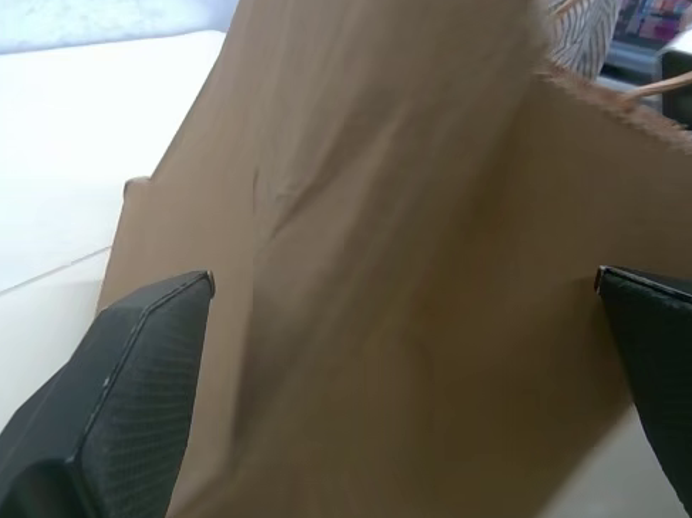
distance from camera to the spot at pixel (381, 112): 8.7 centimetres.
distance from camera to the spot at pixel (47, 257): 33.3 centimetres.
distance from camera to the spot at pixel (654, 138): 8.4 centimetres.
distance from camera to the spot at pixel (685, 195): 8.5 centimetres.
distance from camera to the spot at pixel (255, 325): 9.6 centimetres.
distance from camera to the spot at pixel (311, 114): 9.7 centimetres.
